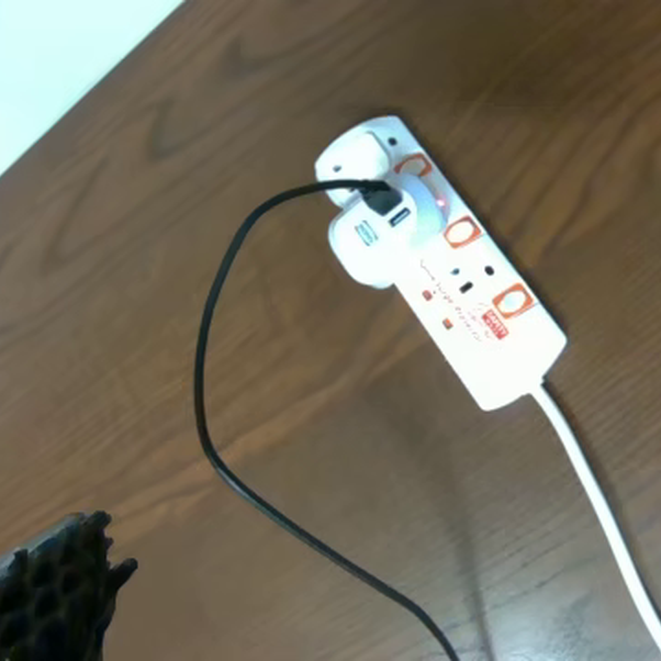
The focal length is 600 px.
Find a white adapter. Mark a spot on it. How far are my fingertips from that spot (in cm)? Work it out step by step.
Where the fingertips would meet: pixel (380, 546), depth ≈ 9.5 cm
White adapter: pixel (414, 245), depth ≈ 34.9 cm
Ahead = object depth − fingertip depth = 34.9 − 9.5 = 25.4 cm
Right of the fingertips ≈ 1.9 cm
Down from the fingertips ≈ -8.3 cm
Total distance = √(ahead² + right² + down²) = √(25.4² + 1.9² + (-8.3)²) = 26.8 cm
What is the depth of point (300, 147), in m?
0.437
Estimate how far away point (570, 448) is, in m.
0.354
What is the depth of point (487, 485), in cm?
37.2
